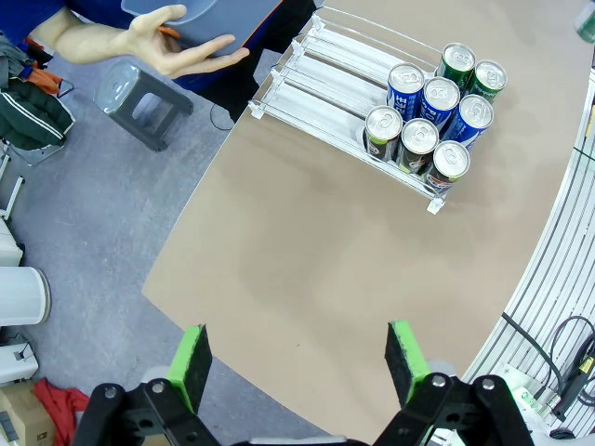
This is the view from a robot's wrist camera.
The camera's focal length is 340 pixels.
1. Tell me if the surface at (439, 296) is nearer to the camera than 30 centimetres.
no
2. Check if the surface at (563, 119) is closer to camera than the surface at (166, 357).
yes
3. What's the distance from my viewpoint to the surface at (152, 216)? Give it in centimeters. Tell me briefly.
162.0 centimetres, roughly.
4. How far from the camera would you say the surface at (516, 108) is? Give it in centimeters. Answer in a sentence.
That's 50.6 centimetres.
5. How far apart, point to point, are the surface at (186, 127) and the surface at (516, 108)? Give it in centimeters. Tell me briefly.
Best guess: 153.9 centimetres.
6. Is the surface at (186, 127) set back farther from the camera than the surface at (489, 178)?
yes
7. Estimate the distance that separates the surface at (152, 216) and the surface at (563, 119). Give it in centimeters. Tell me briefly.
Roughly 171.6 centimetres.
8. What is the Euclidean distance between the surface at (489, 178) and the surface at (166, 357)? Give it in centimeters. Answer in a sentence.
I get 160.6 centimetres.
